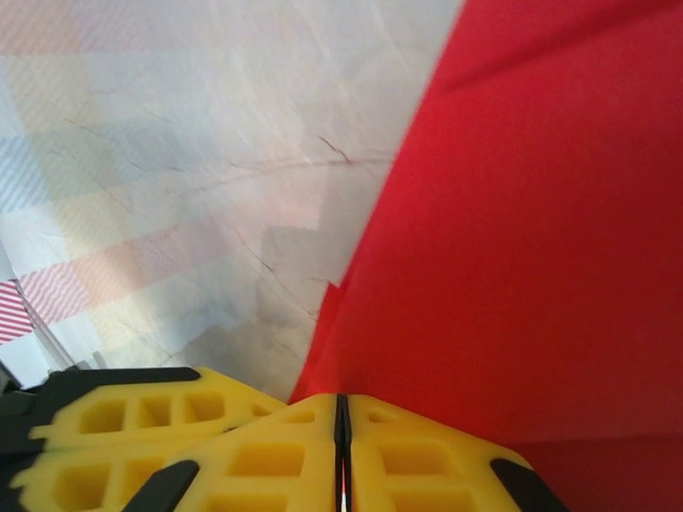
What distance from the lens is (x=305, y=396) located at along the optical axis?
0.354 feet

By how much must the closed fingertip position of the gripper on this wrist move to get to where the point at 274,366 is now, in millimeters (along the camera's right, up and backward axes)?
(-19, 4, -27)

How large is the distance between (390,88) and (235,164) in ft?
0.155

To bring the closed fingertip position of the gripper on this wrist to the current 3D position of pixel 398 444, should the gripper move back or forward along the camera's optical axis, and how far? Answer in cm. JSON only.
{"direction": "back", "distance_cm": 2.4}

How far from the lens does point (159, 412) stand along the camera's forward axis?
0.112 metres

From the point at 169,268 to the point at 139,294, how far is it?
0.155ft

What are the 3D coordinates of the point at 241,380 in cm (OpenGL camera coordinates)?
(-3.2, -4.1, -14.0)

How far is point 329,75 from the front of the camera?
0.226ft

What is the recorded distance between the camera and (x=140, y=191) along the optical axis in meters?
0.142

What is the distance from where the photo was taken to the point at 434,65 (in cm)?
5.6

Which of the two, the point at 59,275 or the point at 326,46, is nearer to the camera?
the point at 326,46

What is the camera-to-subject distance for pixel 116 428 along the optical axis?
4.37 inches

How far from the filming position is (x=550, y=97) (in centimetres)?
4.7

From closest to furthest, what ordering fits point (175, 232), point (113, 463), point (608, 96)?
point (608, 96)
point (113, 463)
point (175, 232)

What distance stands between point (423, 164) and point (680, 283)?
34mm

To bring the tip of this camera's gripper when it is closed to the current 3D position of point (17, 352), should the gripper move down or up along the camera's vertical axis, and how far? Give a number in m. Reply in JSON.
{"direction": "down", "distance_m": 0.092}

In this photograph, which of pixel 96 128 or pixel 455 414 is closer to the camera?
pixel 455 414

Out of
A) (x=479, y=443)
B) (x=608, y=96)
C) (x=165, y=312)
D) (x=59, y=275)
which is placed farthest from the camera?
(x=59, y=275)

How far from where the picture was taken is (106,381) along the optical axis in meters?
0.114

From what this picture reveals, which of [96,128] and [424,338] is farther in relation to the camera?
[96,128]

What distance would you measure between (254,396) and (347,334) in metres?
0.043

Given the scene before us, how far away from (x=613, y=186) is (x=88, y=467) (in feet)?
0.358

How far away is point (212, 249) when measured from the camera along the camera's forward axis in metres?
0.120

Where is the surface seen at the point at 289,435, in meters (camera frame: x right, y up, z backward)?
(-0.008, -0.030, -0.070)

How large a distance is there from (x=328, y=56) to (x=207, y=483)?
6.7 centimetres

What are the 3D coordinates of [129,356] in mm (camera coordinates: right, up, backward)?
(-120, -57, -241)

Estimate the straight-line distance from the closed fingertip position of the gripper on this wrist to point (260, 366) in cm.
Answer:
4.1
